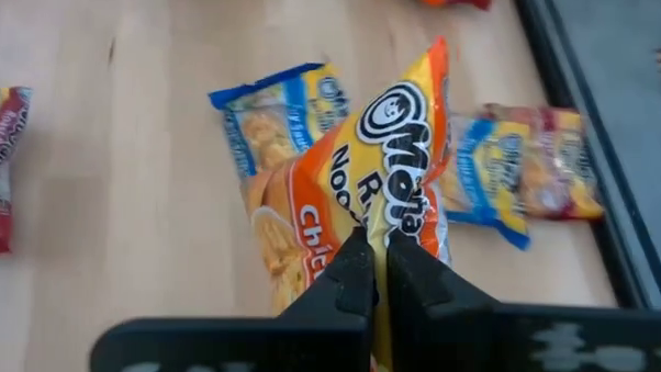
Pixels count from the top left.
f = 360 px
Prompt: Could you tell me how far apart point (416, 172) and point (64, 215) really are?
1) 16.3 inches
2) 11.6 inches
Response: 2

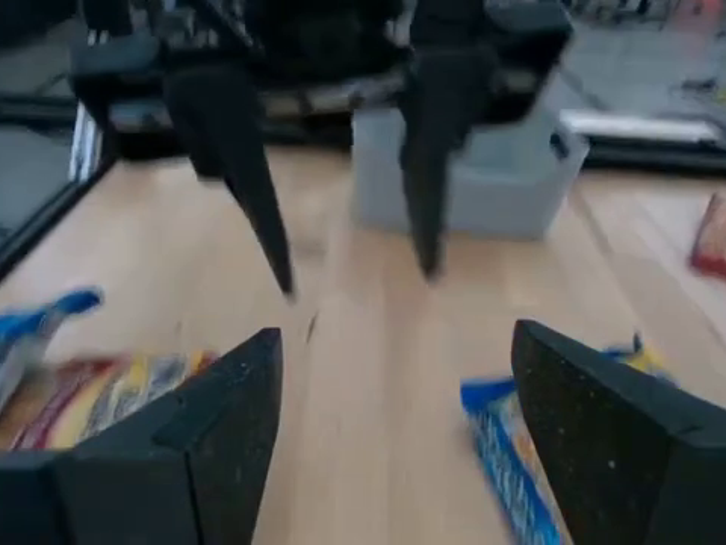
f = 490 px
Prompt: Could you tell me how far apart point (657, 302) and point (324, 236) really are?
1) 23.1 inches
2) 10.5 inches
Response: 2

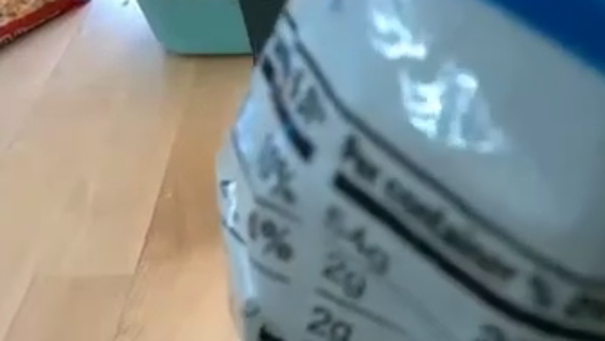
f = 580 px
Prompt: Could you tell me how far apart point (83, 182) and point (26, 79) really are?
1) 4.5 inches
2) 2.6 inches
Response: 1

